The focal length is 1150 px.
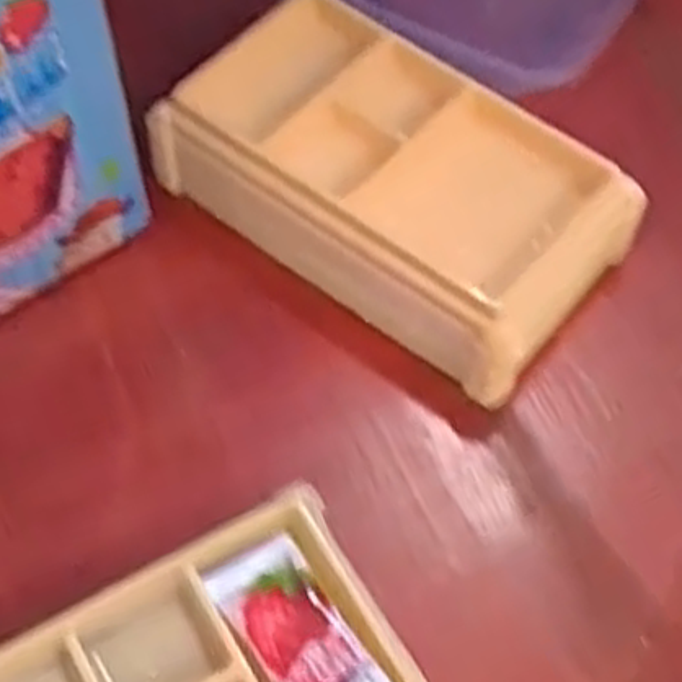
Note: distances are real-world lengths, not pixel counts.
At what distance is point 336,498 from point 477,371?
0.06 meters

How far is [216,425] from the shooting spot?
1.132 ft

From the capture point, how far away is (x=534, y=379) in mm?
358

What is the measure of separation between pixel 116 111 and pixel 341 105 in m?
0.07

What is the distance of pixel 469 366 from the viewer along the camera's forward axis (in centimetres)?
34.5

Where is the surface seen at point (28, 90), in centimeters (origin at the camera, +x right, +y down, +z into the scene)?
(-8.0, -6.5, 30.0)

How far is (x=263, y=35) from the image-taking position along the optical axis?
1.252 ft

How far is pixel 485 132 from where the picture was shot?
36.3 centimetres

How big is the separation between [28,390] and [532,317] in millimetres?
154

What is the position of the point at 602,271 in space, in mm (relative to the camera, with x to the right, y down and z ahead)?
(88, -23, 379)

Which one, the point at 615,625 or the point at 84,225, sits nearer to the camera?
the point at 615,625

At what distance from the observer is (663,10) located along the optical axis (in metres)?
0.45

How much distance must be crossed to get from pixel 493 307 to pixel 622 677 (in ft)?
0.35

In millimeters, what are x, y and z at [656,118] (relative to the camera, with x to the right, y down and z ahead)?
(119, -84, 422)

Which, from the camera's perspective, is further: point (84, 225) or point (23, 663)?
point (84, 225)

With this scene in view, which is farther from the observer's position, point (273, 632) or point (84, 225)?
point (84, 225)

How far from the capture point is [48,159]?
32.4 centimetres

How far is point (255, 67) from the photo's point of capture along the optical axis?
378 millimetres

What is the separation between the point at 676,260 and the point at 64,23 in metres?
0.21

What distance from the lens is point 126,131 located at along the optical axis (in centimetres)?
35.1
